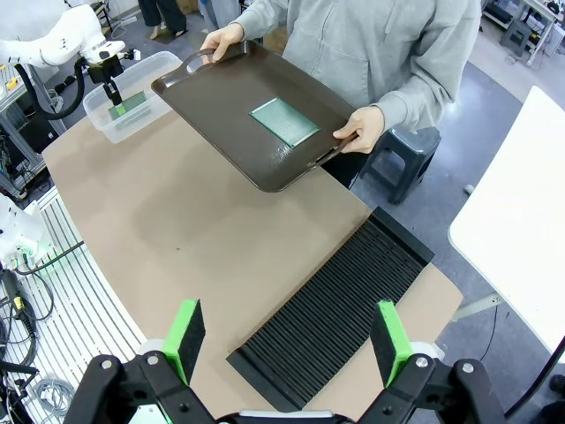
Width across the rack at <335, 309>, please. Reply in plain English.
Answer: I'd say 18.0 cm.
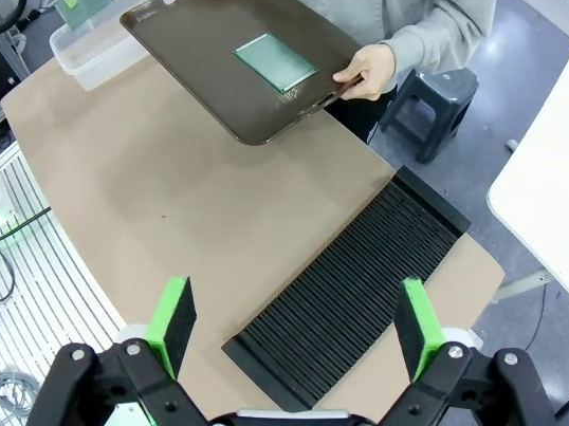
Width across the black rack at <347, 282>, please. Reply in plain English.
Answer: I'd say 17.8 cm.
